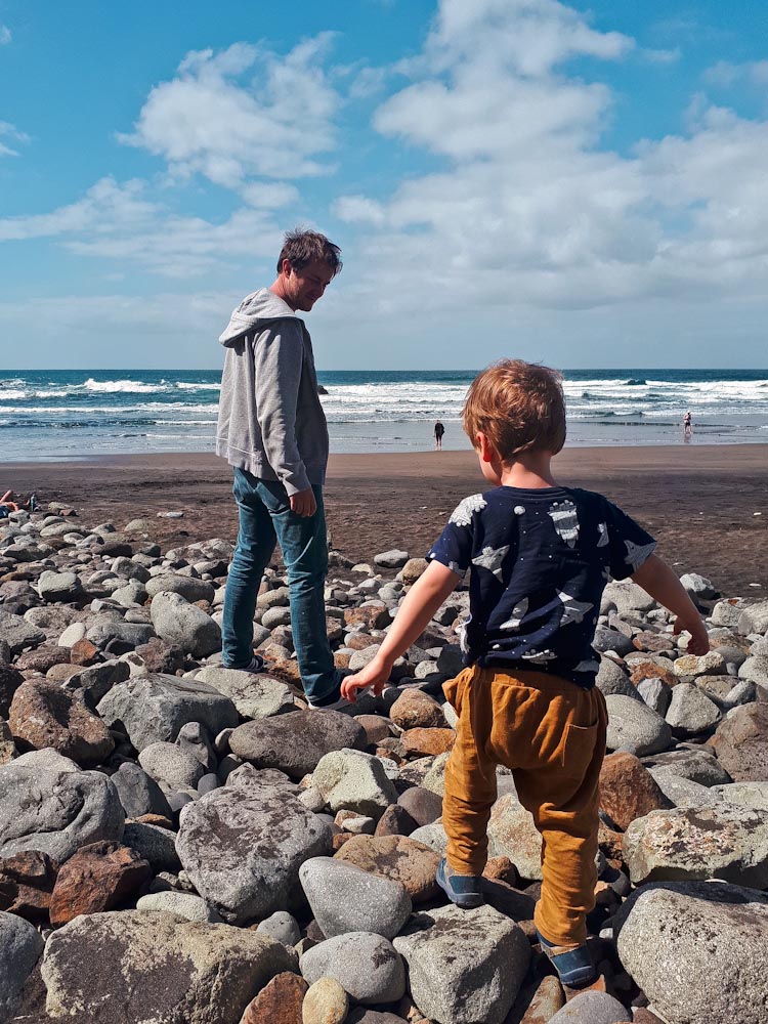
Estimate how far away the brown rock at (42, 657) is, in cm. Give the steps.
Edge pixels: (19, 670), (69, 648)
True span ≈ 26.0 cm
Apparent span = √((69 − 19)² + (670 − 648)²) = 55 px
Focal length ≈ 860 px
Distance from the camera = focal length × true span / apparent span = 860 × 26.0 / 55 = 406.5 cm
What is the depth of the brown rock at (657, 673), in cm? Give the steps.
Edge pixels: (629, 677), (677, 678)
True span ≈ 22.9 cm
Apparent span = √((677 − 629)² + (678 − 677)²) = 48 px
Distance from the camera = focal length × true span / apparent span = 860 × 22.9 / 48 = 410.3 cm
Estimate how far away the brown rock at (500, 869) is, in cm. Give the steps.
Edge pixels: (484, 867), (518, 878)
True span ≈ 10.2 cm
Apparent span = √((518 − 484)² + (878 − 867)²) = 36 px
Distance from the camera = focal length × true span / apparent span = 860 × 10.2 / 36 = 243.7 cm
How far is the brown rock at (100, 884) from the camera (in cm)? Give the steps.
Edge pixels: (49, 902), (151, 868)
True span ≈ 28.0 cm
Apparent span = √((151 − 49)² + (902 − 868)²) = 108 px
Distance from the camera = focal length × true span / apparent span = 860 × 28.0 / 108 = 223.0 cm
